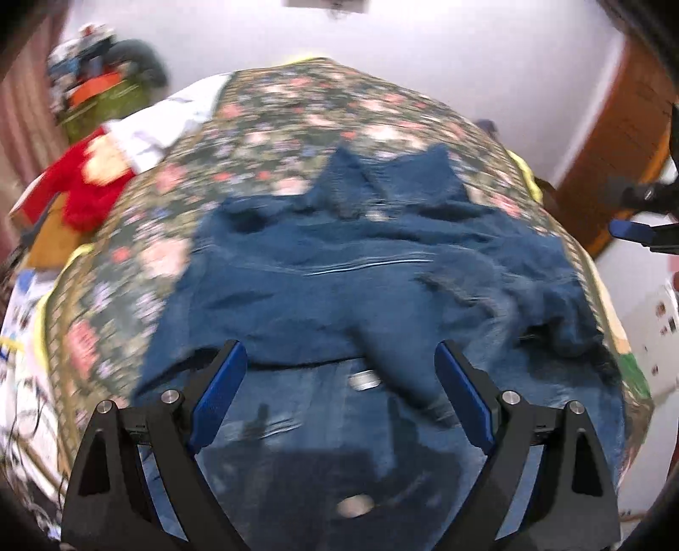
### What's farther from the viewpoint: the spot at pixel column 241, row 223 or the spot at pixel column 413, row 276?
The spot at pixel column 241, row 223.

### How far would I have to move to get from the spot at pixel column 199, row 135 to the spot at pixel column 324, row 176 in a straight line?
About 29 centimetres.

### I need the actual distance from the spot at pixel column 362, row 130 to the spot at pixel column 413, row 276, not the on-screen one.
About 27 centimetres.

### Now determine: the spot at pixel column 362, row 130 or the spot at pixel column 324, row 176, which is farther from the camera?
The spot at pixel column 362, row 130.

